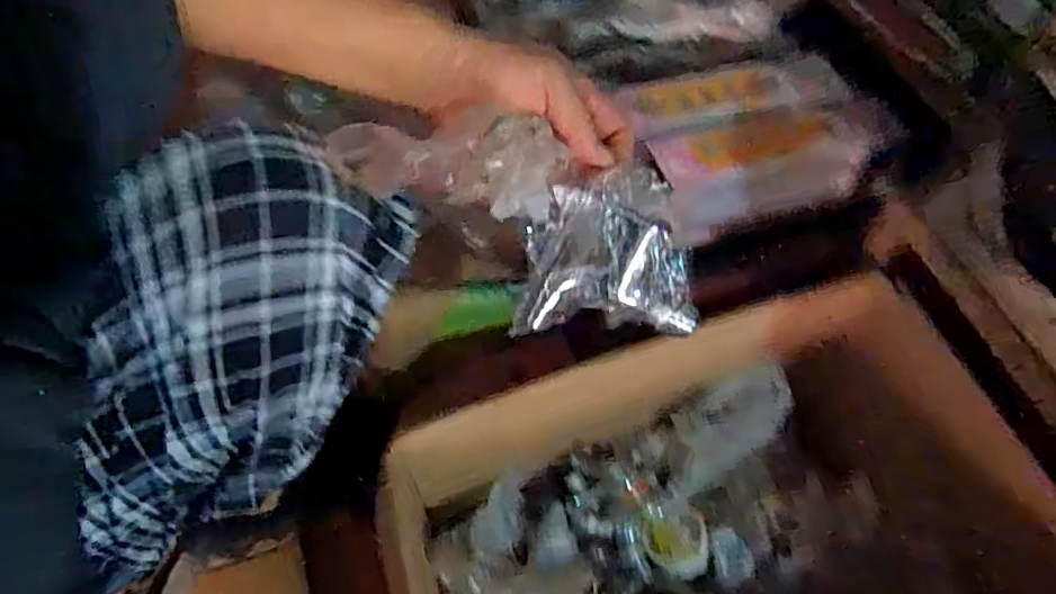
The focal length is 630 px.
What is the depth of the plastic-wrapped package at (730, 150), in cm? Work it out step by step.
Endpoints: (659, 168), (866, 101)
Physical size ≈ 19.4 cm
Size in the image = sqrt((866 - 659)^2 + (168 - 101)^2) = 218 px
Distance from the camera = focal length * physical size / size in the image = 630 * 19.4 / 218 = 56.1 cm
